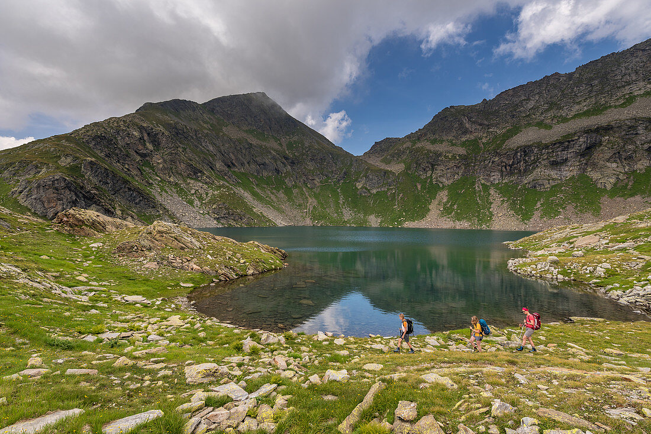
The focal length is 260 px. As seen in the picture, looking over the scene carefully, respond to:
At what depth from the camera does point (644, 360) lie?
16.9m

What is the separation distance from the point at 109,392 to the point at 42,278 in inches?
1026

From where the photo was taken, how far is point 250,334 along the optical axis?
21219 mm

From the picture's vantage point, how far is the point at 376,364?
15398 mm

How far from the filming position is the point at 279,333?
86.1 feet

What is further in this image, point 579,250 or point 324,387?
point 579,250

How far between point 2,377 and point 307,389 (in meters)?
11.4

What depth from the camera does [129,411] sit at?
834cm

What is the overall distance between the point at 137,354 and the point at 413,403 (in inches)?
581

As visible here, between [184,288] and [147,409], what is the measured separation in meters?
35.8

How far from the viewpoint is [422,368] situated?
14648 millimetres

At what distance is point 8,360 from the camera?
11492 mm

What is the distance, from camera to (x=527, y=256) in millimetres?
71375

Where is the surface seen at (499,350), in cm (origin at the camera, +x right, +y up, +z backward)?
(1378, -1060, -2038)

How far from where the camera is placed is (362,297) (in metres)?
41.6

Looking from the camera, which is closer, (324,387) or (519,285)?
(324,387)

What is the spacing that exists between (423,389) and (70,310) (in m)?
27.6

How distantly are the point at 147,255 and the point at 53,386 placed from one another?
4239 centimetres

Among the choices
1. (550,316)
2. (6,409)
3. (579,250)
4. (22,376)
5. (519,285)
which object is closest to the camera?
(6,409)

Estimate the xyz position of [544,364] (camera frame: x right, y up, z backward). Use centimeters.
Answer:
(1256, -848, -1480)

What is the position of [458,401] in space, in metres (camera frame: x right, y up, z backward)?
(4.84, -6.71, -9.35)

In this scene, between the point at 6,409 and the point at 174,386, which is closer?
the point at 6,409

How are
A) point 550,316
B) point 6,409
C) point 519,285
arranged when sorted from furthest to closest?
point 519,285 → point 550,316 → point 6,409
